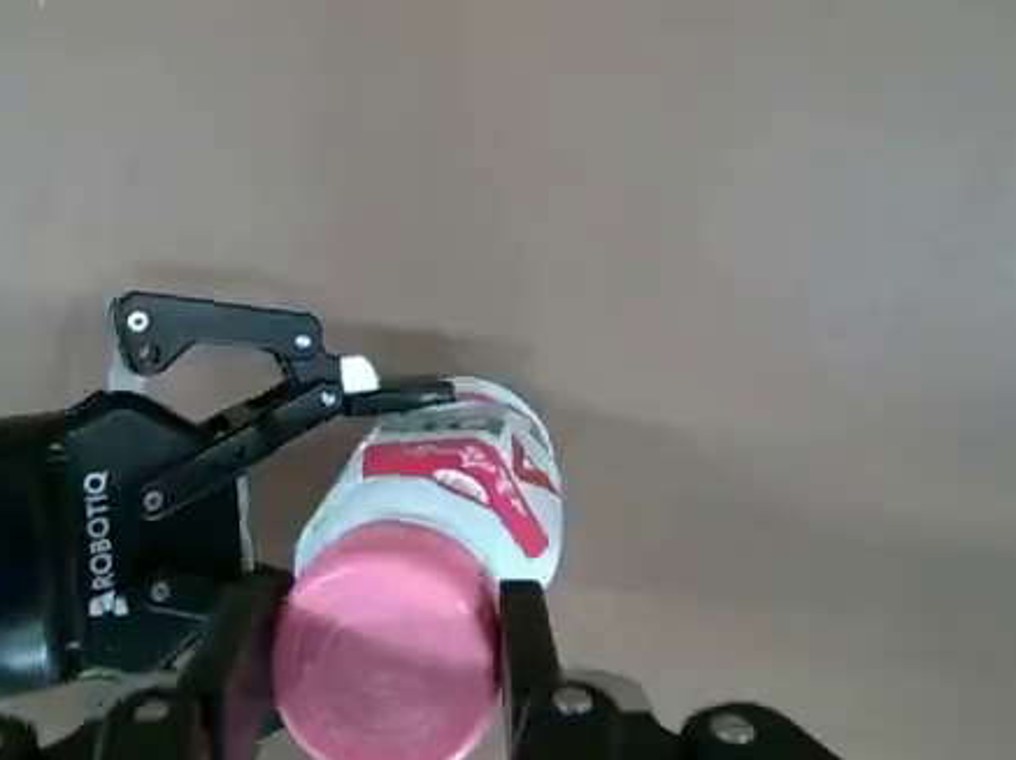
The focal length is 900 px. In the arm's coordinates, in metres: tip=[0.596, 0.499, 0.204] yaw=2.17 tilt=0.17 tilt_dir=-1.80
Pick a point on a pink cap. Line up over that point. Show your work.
Pink cap: pixel (384, 654)
Spot straight below the gripper: (390, 616)
Error right in the image ≈ 0.002 m
Error up in the image ≈ 0.001 m
Image right, in the arm's axes = (cos(yaw), sin(yaw)) = (cos(2.17), sin(2.17)) = (-0.564, 0.826)
Image up, in the arm's axes = (-sin(yaw), cos(yaw)) = (-0.826, -0.564)
Move = error right × image right + error up × image up = 0.002 × (-0.564, 0.826) + 0.001 × (-0.826, -0.564) = (-0.002, 0.001) m
Target = tip + move = (0.596, 0.499) + (-0.002, 0.001) = (0.594, 0.500) m
Length of the move = √((-0.002)² + 0.001²) = 0.002 m
Already lined up (within 0.02 m)? 0.002 < 0.02, so yes
